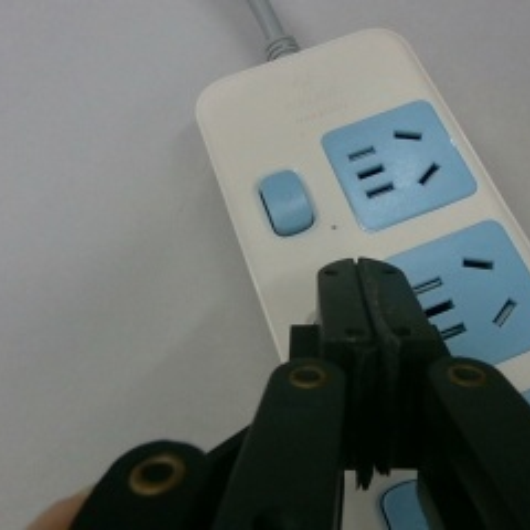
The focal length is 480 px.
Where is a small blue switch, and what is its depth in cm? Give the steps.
Location: (283, 193)
Edges: (266, 211), (307, 195)
Size in pixels = √((307 - 266)² + (211 - 195)²) = 44 px
True size ≈ 1.2 cm
Distance from the camera = focal length × true size / size in pixels = 480 × 1.2 / 44 = 13.1 cm
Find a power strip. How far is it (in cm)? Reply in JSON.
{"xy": [347, 168], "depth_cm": 13.6}
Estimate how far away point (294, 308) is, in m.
0.12
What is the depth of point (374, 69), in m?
0.15
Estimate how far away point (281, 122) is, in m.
0.14
